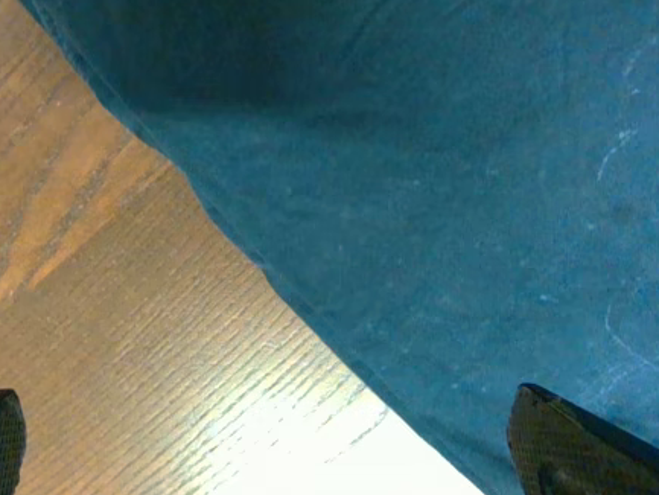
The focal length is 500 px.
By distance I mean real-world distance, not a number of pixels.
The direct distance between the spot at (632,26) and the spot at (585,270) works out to 10.6 centimetres.
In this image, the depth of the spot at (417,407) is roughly 24.7 centimetres.
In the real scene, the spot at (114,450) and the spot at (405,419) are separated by 15.0 centimetres, point to point.
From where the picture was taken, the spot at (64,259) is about 23.5 centimetres away.
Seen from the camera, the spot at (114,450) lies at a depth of 24.5 centimetres.
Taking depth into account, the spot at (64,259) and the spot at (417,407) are 19.0 centimetres apart.
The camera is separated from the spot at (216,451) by 24.8 centimetres.
